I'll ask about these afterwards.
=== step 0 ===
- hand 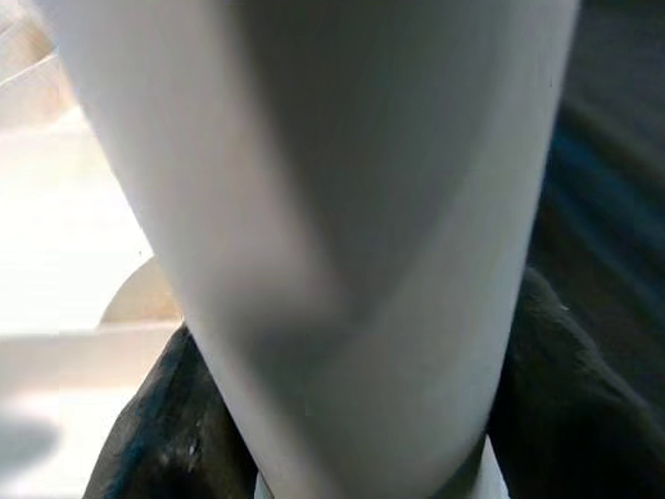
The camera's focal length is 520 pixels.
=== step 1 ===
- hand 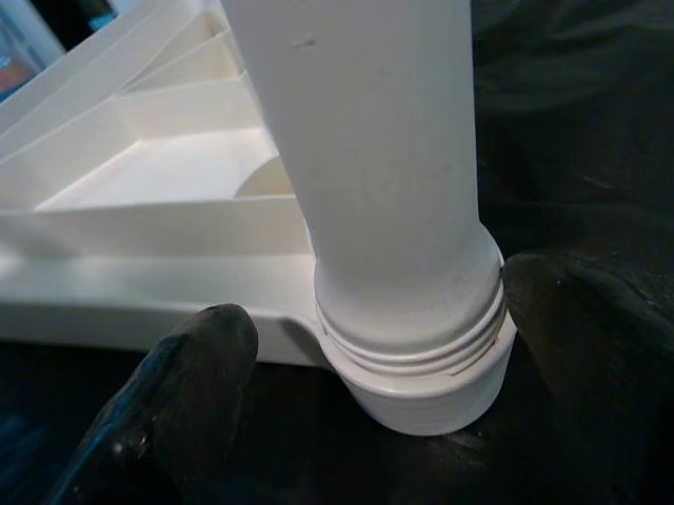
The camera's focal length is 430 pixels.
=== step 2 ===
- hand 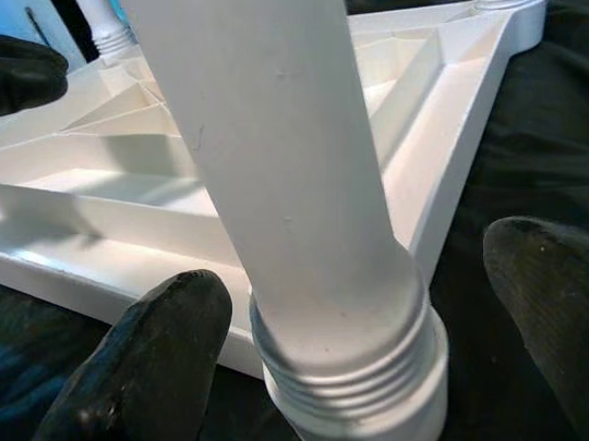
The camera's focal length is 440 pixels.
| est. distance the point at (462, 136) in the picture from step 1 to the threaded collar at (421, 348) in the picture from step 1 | 46 mm. |
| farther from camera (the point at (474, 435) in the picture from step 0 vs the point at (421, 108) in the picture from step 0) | The point at (474, 435) in the picture from step 0. |
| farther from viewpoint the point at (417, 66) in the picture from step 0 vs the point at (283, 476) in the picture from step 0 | The point at (283, 476) in the picture from step 0. |
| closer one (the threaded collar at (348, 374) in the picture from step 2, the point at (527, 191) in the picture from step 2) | The threaded collar at (348, 374) in the picture from step 2. |
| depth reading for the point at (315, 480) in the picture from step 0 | 62 mm. |
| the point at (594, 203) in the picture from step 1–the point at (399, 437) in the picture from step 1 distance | 123 mm. |
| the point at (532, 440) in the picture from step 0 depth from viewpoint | 64 mm. |
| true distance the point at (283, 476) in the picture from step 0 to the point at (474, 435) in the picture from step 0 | 24 mm. |
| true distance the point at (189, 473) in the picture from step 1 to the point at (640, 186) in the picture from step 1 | 194 mm. |
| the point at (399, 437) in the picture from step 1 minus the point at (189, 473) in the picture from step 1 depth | 56 mm. |
